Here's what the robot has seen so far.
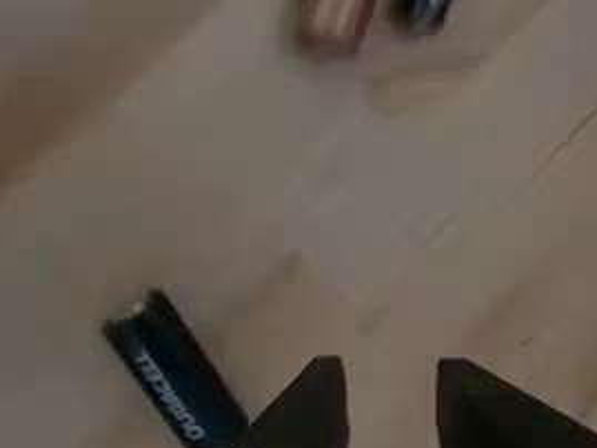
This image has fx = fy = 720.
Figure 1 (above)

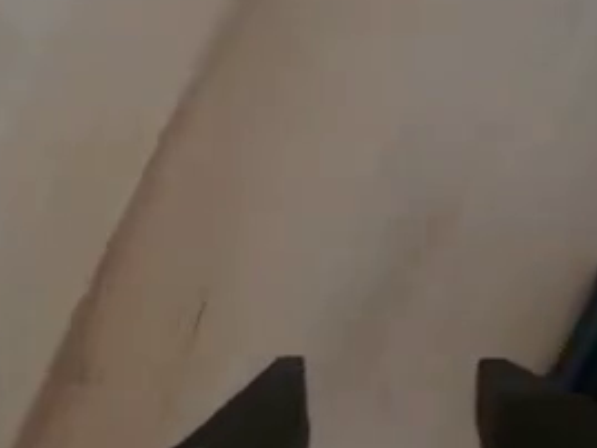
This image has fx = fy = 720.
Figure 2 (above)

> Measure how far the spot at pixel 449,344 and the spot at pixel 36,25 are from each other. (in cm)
Measured in 3D, the distance from the spot at pixel 449,344 to the spot at pixel 36,25 is 14.0 cm.
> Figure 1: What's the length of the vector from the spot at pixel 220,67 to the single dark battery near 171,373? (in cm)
distance from the spot at pixel 220,67 to the single dark battery near 171,373 is roughly 6.1 cm
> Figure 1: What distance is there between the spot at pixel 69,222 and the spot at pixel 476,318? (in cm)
The 3D distance between the spot at pixel 69,222 and the spot at pixel 476,318 comes to 9.5 cm.
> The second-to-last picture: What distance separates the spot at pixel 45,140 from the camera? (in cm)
The spot at pixel 45,140 lies at roughly 13.6 cm from the camera.
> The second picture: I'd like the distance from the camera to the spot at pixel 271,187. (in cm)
Relative to the camera, the spot at pixel 271,187 sits at a depth of 18.6 cm.
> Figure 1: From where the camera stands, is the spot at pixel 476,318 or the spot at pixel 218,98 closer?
Looking at the spot at pixel 476,318 and the spot at pixel 218,98, the camera sits closer to the spot at pixel 218,98.
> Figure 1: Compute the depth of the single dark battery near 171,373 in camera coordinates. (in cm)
The picture puts the single dark battery near 171,373 at a depth of 13.7 cm.
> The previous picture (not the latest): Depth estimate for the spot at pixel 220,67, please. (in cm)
The spot at pixel 220,67 appears at a camera distance of 14.5 cm.
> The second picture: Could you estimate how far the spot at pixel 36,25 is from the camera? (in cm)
In camera coordinates, the spot at pixel 36,25 has a depth of 20.1 cm.
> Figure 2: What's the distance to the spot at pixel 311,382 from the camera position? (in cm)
The scene depth at the spot at pixel 311,382 is 18.2 cm.
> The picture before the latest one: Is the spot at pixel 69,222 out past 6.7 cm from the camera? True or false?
true
